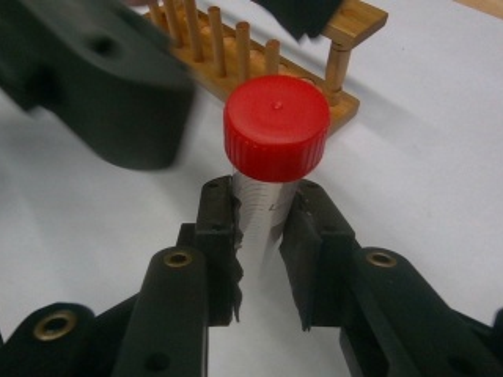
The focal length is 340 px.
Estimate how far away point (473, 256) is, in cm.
20.7
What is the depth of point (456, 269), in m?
0.204
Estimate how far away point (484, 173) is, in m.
0.241
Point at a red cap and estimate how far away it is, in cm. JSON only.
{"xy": [275, 110], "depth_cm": 6.0}
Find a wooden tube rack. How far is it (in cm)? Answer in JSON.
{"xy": [216, 52], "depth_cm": 27.6}
